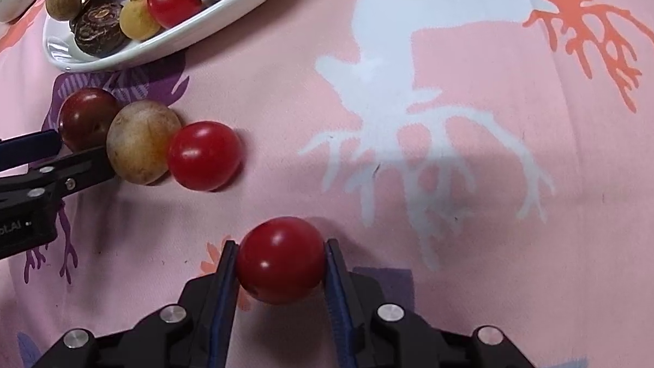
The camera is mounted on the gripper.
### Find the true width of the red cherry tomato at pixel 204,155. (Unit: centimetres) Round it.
3 centimetres

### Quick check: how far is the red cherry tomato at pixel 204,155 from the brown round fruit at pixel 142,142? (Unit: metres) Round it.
0.03 metres

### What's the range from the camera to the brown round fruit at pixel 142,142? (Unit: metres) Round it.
0.14 metres

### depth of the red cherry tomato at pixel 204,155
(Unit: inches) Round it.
5 inches

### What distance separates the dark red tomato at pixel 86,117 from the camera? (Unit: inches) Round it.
6 inches

